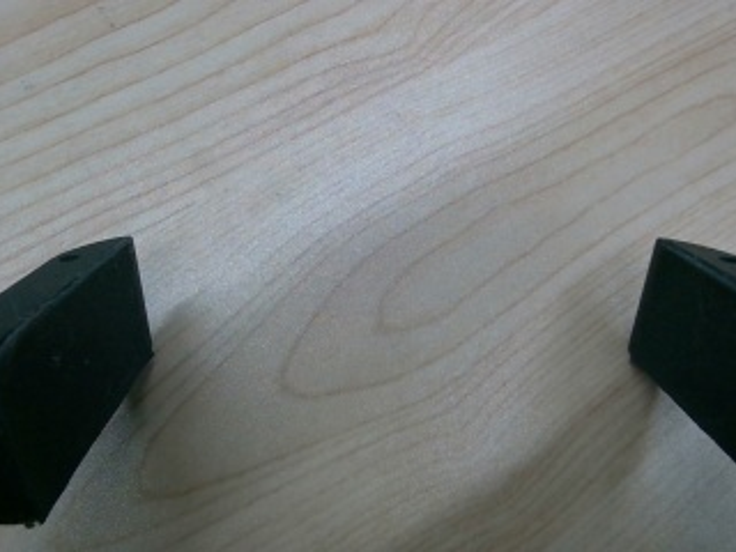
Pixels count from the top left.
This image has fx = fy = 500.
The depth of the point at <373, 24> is 0.125 m.
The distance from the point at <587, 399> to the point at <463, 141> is 0.060 m.
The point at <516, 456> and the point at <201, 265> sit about 0.070 m from each other.
